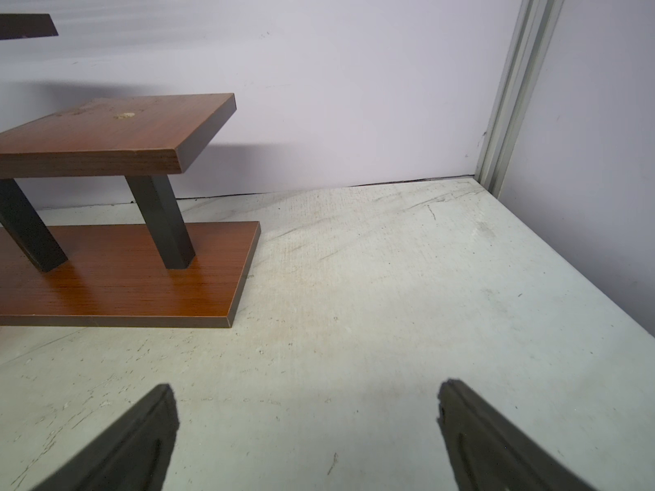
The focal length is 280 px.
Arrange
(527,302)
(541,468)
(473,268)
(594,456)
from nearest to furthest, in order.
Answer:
1. (541,468)
2. (594,456)
3. (527,302)
4. (473,268)

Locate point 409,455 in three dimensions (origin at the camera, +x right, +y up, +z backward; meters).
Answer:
(0.052, -0.126, -0.183)

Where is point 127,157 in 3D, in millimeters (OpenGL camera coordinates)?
(-125, 51, -161)

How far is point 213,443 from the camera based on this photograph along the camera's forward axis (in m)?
0.183

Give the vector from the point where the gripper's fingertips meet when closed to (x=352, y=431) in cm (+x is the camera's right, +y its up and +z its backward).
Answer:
(2.3, -6.9, -9.6)

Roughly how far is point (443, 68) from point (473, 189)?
17.6 centimetres

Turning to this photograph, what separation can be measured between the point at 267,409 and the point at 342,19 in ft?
1.359

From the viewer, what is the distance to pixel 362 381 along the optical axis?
21.8 cm

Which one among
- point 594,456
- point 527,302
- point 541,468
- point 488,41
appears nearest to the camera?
point 541,468

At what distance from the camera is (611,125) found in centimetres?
31.1

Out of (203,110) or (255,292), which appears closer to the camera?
(203,110)

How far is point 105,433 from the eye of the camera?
6.6 cm

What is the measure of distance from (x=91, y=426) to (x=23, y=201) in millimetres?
234

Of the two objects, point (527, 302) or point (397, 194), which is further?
point (397, 194)

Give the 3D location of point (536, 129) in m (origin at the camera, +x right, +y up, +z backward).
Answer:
(0.284, 0.148, -0.400)

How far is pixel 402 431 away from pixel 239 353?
0.450 ft

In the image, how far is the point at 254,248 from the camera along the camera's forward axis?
0.338m

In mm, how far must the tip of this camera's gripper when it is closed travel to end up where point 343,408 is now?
125

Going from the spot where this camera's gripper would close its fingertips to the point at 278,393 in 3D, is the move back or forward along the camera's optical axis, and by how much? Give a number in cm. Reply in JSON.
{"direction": "forward", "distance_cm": 11.4}

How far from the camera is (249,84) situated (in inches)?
14.70

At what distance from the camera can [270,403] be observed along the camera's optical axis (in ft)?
0.670

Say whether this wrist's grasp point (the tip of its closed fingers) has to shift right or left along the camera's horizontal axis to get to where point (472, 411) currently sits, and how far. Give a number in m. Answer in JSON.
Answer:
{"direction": "right", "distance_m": 0.048}

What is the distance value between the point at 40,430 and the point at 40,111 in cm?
39.6

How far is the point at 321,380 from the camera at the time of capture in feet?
0.718

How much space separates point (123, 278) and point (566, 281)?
46.7 centimetres

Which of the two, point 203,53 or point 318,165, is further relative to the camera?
point 318,165

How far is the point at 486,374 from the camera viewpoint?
0.737ft
